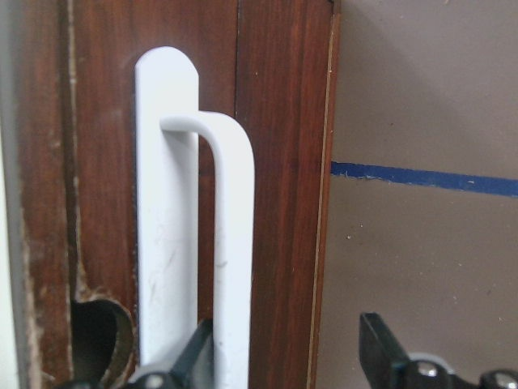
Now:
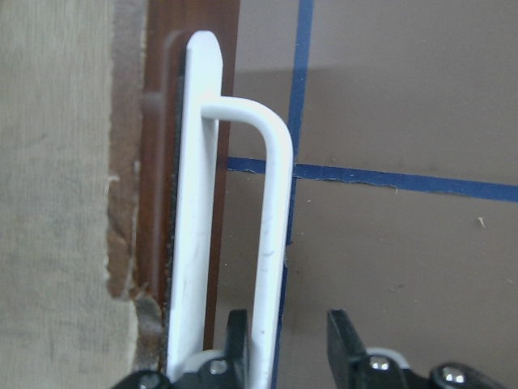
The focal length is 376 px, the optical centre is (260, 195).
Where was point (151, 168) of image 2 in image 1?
moved
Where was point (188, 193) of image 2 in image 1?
moved
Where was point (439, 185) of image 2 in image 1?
out of view
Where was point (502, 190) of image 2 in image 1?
out of view
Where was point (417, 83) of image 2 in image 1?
out of view
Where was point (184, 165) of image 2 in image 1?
moved
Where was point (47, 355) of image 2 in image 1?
out of view
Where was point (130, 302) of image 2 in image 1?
moved
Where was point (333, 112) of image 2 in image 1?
out of view
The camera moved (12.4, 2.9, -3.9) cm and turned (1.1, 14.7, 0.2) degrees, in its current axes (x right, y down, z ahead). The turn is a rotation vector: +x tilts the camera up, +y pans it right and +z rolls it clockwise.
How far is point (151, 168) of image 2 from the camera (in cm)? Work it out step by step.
In image 1: it moved, so can't triangulate
Depth by eye: about 10.1 cm
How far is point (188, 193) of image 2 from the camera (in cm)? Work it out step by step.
In image 1: it moved, so can't triangulate
Depth by eye: about 11.5 cm
